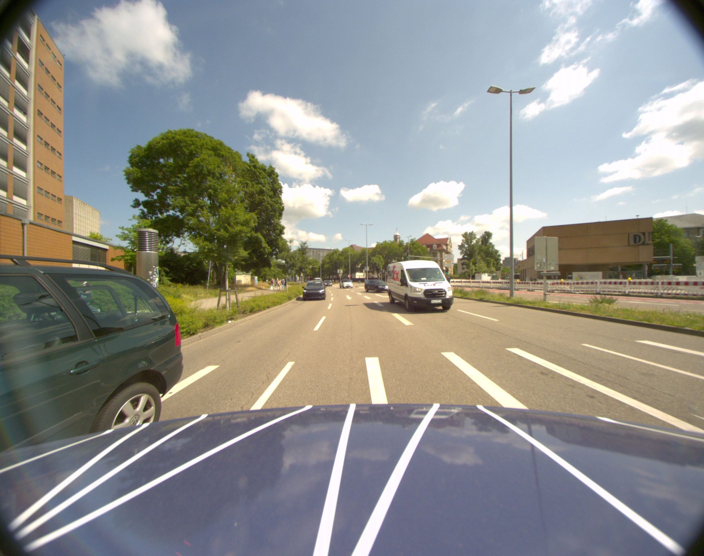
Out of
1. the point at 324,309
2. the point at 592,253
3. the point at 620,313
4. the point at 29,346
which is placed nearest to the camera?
the point at 29,346

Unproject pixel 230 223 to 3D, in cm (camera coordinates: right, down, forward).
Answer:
(-499, -234, 1001)

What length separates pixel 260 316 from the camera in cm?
1142

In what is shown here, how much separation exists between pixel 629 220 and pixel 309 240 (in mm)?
36231

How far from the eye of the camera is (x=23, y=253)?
14.3 metres

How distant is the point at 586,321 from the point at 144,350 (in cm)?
1138

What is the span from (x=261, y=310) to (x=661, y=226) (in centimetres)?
12487

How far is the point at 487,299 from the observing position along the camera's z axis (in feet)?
48.2

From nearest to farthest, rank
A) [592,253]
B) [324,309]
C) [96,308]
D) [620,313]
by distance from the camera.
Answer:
[96,308] → [620,313] → [324,309] → [592,253]

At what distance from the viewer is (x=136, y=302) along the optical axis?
8.32ft

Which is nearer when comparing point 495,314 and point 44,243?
point 495,314

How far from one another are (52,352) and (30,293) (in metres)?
0.45

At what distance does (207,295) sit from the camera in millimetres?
20133

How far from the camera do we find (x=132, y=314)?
8.59 feet

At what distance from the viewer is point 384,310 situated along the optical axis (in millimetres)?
12779

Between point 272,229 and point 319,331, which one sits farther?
point 272,229

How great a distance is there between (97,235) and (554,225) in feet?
249

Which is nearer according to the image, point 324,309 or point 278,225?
point 324,309

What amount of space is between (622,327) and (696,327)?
1.35 m

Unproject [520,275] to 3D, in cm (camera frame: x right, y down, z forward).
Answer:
(3542, -103, 5227)

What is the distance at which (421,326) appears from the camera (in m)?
8.40

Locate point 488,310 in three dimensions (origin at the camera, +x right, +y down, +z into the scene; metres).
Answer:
(6.26, 1.40, 11.42)

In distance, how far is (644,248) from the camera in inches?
1026
